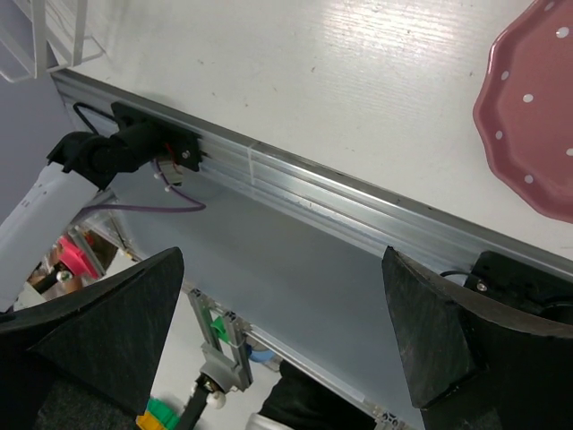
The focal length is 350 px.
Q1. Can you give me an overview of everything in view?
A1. Your two dark gripper fingers are open at the bottom of the view, above the edge of a pale tabletop with metal rails along it. A pink, white-dotted dish with a scalloped rim sits on the tabletop at the right, and a white wire rack is at the top left. A white arm-like part with a black joint and a purple cable is at the left, with assorted clutter and another piece of metal equipment below the table edge.

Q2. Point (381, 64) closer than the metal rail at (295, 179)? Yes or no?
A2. yes

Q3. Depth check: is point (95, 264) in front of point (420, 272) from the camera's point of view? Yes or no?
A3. no

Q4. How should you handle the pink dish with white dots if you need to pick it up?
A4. Grip it gently by its scalloped rim and keep it level, in case it is breakable or holds something.

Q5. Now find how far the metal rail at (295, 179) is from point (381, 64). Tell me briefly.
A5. Taking depth into account, point (381, 64) and the metal rail at (295, 179) are 187 mm apart.

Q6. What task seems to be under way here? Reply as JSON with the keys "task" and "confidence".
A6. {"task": "unclear; possibly tabletop manipulation involving dishware", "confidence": "low"}

